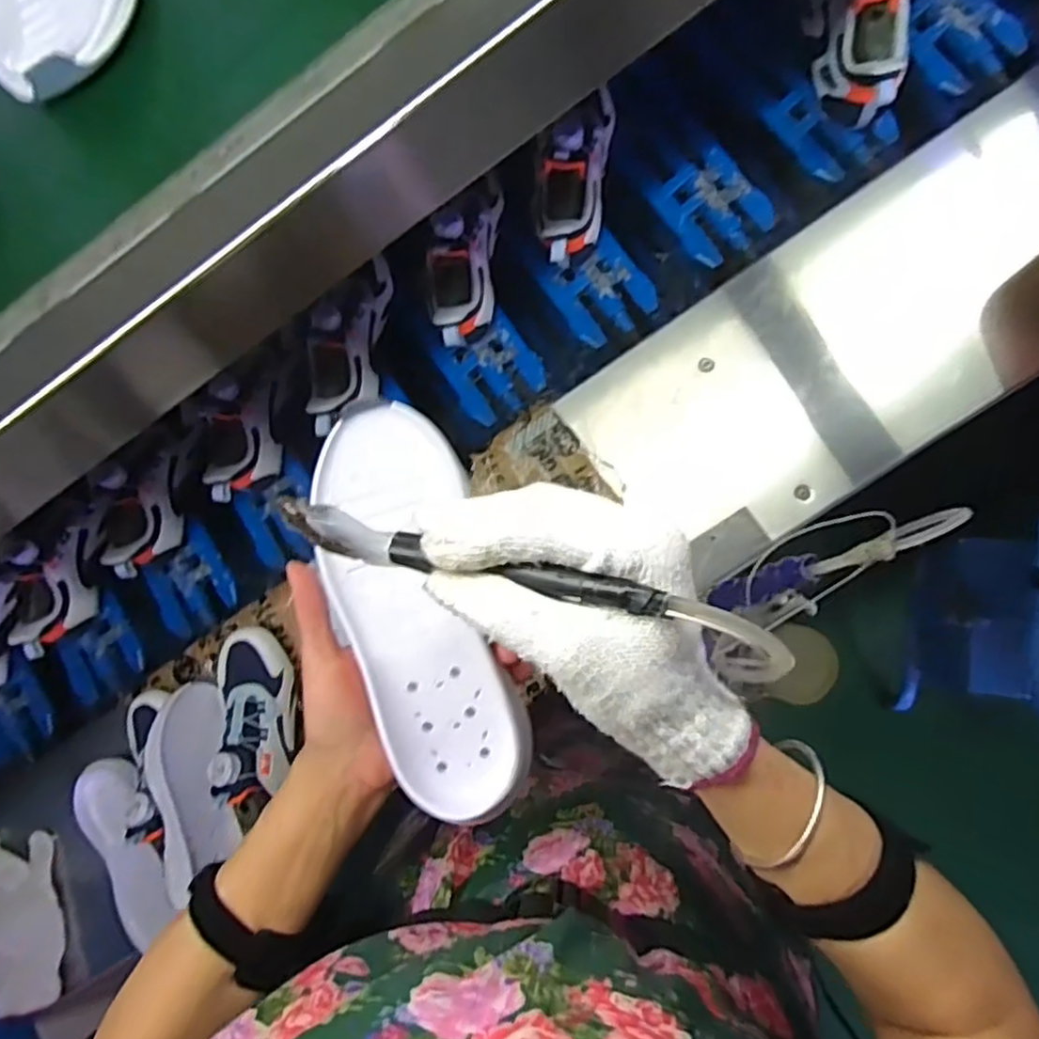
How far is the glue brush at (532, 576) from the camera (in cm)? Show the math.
Edges: (287, 519), (665, 613)
Actual span across the view ≈ 16.0 cm
Span in the image = sqrt((665 - 287)^2 + (613 - 519)^2) = 390 px
Focal length ≈ 700 px
Depth = focal length * actual span / span in the image = 700 * 16.0 / 390 = 28.7 cm
